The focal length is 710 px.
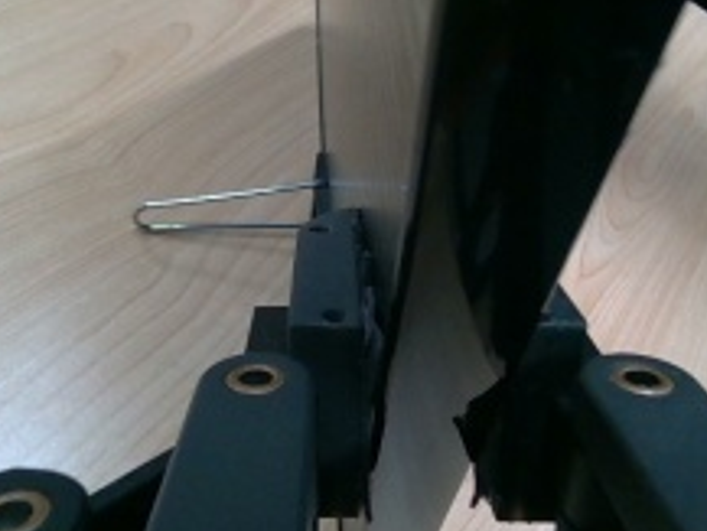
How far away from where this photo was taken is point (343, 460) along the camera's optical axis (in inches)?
3.22

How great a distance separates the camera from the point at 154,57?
319mm

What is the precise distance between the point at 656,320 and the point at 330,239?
0.263 meters

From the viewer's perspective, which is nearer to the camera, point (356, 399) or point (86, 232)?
point (356, 399)

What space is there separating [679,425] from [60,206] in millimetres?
237

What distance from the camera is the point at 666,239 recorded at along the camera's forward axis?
1.209 ft

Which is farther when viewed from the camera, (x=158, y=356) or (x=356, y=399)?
(x=158, y=356)

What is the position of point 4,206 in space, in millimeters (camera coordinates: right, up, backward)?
(-125, 21, -249)

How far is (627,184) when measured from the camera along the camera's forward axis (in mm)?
387

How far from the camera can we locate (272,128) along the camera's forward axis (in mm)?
318

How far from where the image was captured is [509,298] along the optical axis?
0.064 meters

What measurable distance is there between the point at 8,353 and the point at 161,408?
2.01 inches

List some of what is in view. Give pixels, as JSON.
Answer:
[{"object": "thin wire stand", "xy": [223, 206]}, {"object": "board", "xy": [408, 197]}]

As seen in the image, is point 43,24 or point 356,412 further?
point 43,24

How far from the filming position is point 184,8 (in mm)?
347

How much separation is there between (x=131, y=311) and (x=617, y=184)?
0.267 meters

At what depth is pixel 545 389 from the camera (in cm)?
8.3

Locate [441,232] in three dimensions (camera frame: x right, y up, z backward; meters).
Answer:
(0.007, 0.003, -0.061)
